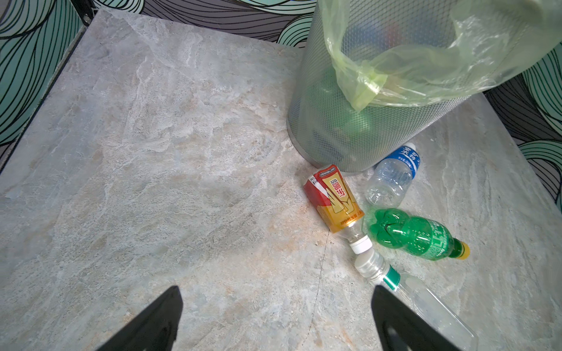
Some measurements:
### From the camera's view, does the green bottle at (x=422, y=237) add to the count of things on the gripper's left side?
No

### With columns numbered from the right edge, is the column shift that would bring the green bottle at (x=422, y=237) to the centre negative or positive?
Positive

